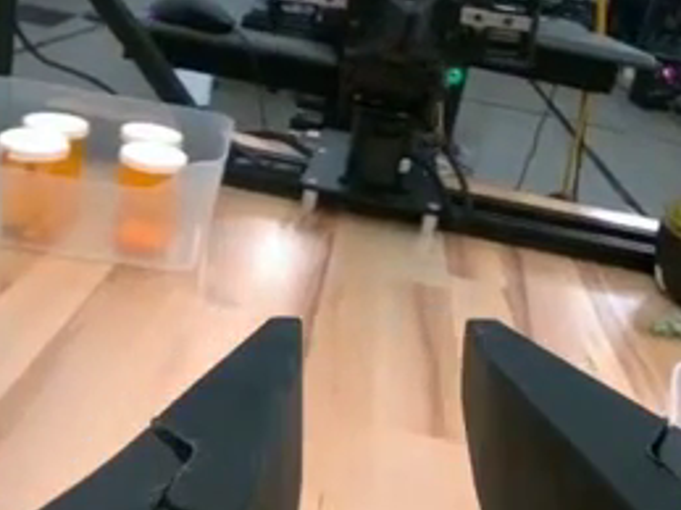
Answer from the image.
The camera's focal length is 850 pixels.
Of the point at (190, 156) and the point at (132, 222), the one farther from the camera is the point at (190, 156).
The depth of the point at (227, 506) is 6.2cm.
Relative to the camera, the point at (193, 474) sits at a depth of 6.6cm.
Between the point at (40, 374) and the point at (227, 506), the distance is 37.2cm.
distance from the point at (337, 143) to the point at (132, 222) is roughly 31.3cm
The distance from the camera to the point at (27, 500) is 32.6cm.
The 3D distance between the point at (190, 156) and the point at (27, 500) comes to 36.5cm.
